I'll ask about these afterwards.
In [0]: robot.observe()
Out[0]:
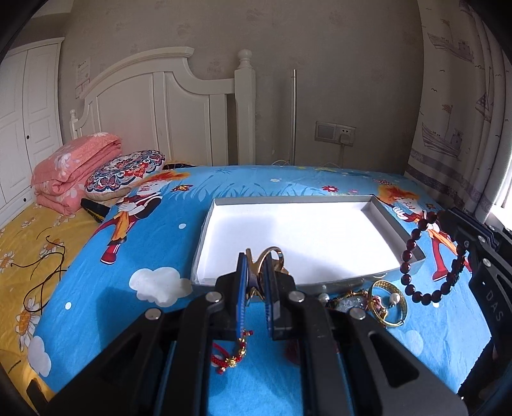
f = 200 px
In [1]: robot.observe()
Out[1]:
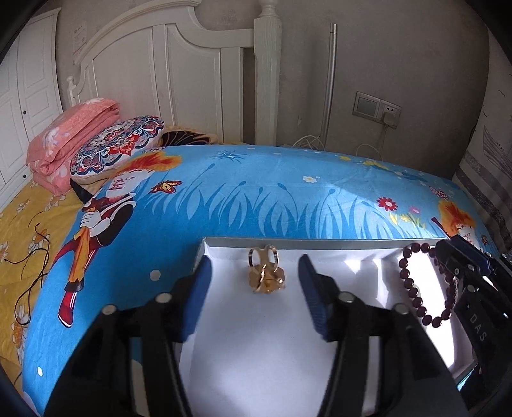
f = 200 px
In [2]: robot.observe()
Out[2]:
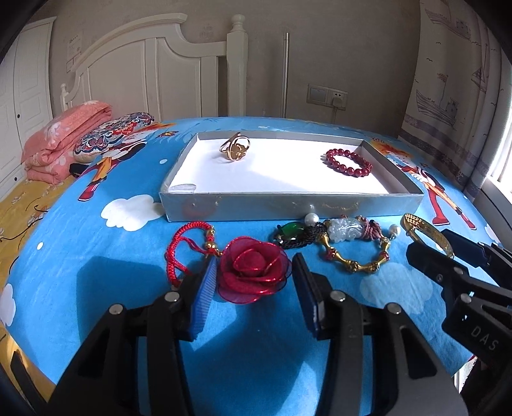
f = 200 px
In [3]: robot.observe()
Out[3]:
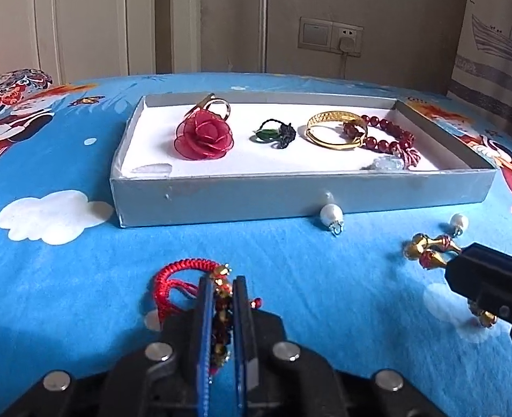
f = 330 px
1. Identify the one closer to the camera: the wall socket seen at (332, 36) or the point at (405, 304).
The point at (405, 304).
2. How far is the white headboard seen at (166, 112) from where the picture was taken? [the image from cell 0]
Around 81.4 cm.
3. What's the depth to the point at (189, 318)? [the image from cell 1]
Around 7.2 cm.
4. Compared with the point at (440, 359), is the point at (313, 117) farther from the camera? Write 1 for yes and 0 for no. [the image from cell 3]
1
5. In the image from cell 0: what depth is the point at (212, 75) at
Around 72.8 cm.
